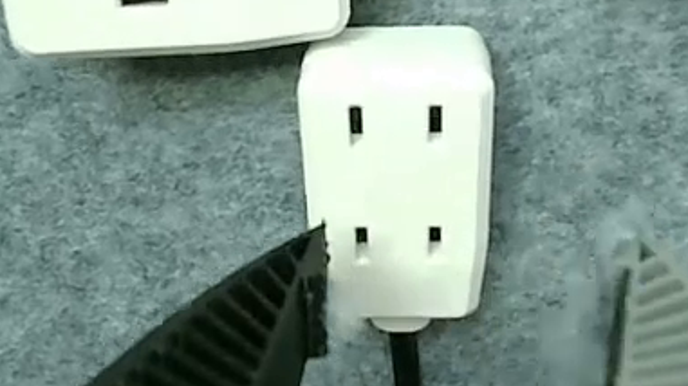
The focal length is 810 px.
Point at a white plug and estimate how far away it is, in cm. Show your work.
Location: (394, 100)
Endpoints: (306, 179), (490, 179)
Apparent span = 490 - 306 = 184 px
Actual span ≈ 3.0 cm
Distance = focal length × actual span / apparent span = 810 × 3.0 / 184 = 13.2 cm
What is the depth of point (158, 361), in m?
0.10
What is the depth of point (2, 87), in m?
0.14
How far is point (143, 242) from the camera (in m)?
0.16
